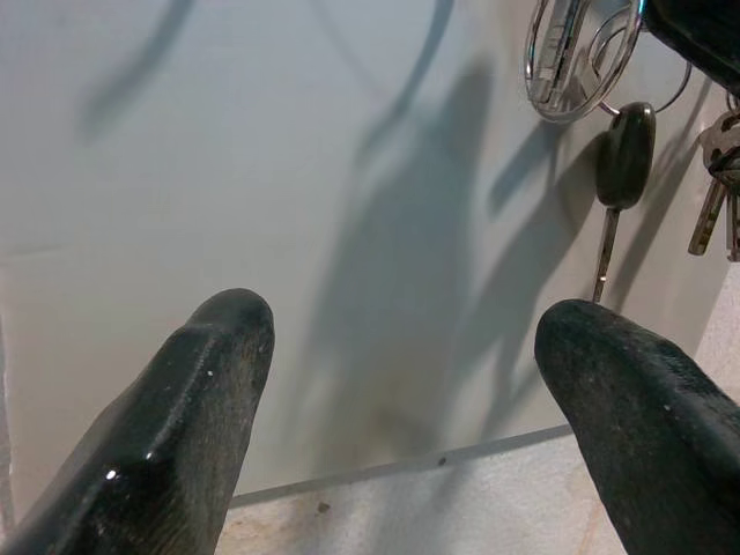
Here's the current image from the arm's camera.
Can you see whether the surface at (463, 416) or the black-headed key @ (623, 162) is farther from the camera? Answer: The surface at (463, 416)
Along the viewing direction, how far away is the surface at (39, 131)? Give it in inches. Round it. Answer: 4 in
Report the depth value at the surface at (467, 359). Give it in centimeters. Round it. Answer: 17 cm
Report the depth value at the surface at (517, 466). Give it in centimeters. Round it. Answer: 21 cm
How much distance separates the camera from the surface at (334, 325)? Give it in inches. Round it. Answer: 6 in
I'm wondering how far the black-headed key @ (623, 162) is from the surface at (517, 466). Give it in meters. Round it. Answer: 0.14 m
